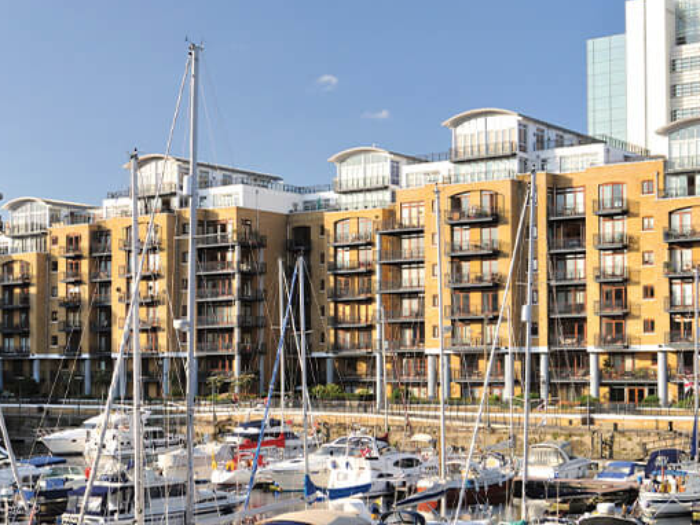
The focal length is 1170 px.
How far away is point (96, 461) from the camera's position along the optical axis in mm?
30515

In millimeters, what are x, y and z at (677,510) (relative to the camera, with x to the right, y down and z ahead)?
(13929, 10586, 49648)

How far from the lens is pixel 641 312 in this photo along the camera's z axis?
78.1 m

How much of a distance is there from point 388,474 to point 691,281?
1244 inches

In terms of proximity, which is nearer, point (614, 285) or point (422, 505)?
point (422, 505)

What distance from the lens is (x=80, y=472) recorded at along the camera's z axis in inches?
2262

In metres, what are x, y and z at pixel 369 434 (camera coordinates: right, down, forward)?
(1.08, 9.77, 65.58)

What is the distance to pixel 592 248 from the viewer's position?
80.3 metres

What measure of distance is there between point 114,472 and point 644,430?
32788 millimetres

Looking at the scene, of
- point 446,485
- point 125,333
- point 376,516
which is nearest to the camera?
point 125,333

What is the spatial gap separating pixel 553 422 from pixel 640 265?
13.8m

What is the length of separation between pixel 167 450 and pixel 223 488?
5.23 meters

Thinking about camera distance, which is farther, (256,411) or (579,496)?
(256,411)

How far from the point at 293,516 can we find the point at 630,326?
50215mm

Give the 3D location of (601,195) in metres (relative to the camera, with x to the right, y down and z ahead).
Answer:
(17.11, -4.49, 80.42)

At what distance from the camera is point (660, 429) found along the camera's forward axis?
221 feet

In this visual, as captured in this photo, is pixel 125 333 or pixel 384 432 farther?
pixel 384 432

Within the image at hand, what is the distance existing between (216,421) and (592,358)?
2600 centimetres

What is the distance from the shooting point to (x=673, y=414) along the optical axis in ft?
224

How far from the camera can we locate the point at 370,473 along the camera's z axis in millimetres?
52398

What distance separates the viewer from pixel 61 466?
190 feet

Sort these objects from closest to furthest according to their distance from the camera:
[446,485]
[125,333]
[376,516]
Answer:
1. [125,333]
2. [376,516]
3. [446,485]

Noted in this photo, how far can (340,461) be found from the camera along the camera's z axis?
53341mm
